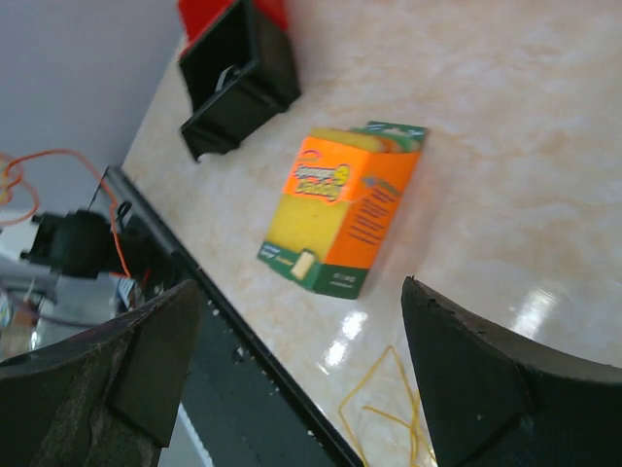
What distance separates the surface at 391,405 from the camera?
295 mm
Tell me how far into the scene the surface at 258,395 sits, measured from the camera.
380 mm
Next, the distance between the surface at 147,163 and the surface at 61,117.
192 mm
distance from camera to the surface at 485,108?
300 mm
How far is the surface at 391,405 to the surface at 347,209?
156 mm
